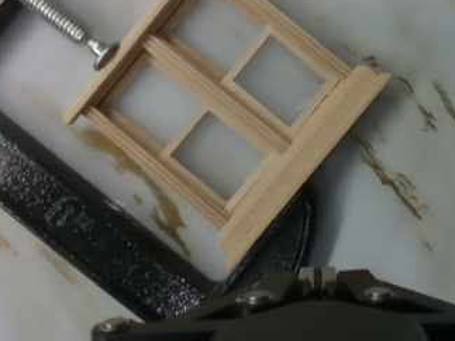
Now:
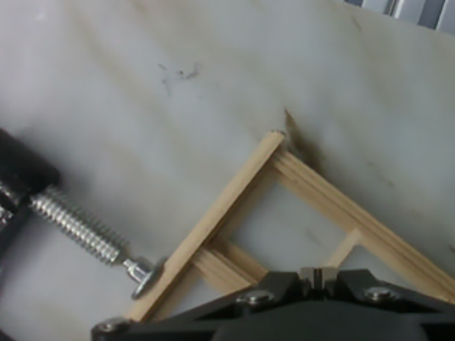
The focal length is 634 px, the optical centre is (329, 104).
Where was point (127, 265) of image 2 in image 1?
[90, 44]
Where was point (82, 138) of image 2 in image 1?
out of view
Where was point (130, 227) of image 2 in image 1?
[95, 23]
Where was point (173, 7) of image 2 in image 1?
out of view
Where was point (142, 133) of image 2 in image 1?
out of view
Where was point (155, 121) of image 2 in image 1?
out of view
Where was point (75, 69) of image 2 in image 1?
out of view
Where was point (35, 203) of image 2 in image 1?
out of view
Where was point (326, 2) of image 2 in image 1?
out of view
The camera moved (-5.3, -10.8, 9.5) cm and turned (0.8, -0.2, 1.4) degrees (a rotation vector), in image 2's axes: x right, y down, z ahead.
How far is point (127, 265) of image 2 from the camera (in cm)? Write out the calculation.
Match in image 1: (90, 44)
Lens distortion: small
Without the rotation = (90, 44) rotated by (-0.8, 0.2, -1.4) degrees = (92, 59)
Shift in y = 59 - 265 = -206 px
Pixels from centre = 59 - 104 = -45 px
Depth = (focal length × move down - pixels from centre × move ahead) / shift = (634 × (-10.8) - (-45) × 9.5) / (-206) = (-6847.2 - (-427.5)) / (-206) = -6419.7 / (-206) = 31.2 cm
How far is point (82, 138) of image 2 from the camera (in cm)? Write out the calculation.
Match in image 1: out of view, so can't triangulate
Depth ≈ 33.1 cm
